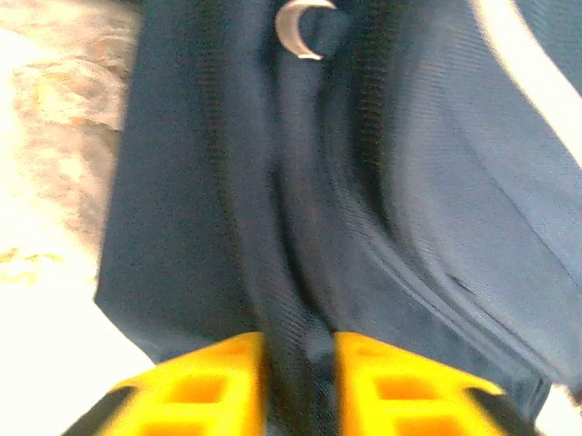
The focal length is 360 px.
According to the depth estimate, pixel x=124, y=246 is 128 mm from the camera.
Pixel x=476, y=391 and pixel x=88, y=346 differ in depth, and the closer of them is pixel x=476, y=391.
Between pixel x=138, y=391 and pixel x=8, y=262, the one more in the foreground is pixel x=138, y=391.
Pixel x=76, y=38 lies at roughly 127 mm from the camera.
